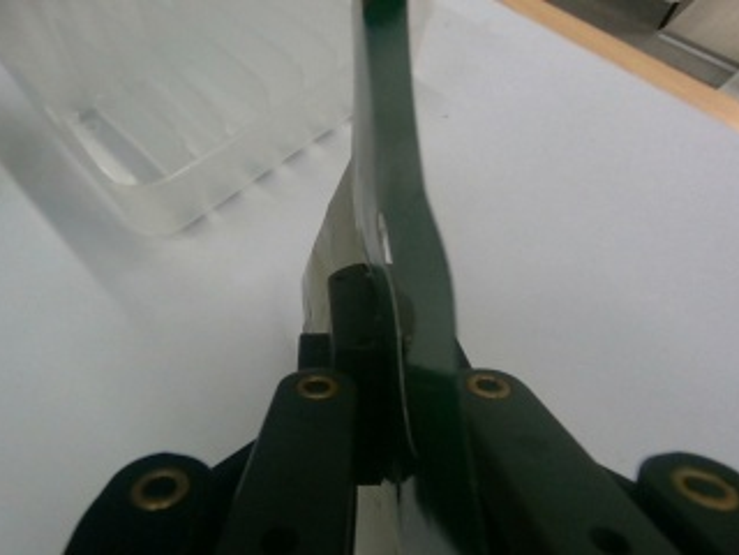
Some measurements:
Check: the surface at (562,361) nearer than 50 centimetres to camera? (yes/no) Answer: yes
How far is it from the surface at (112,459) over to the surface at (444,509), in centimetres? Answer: 19.5
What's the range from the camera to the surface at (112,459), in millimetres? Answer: 208
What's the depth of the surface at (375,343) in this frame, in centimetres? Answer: 8.3
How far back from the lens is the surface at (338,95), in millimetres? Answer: 288
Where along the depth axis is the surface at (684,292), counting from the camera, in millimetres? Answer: 274
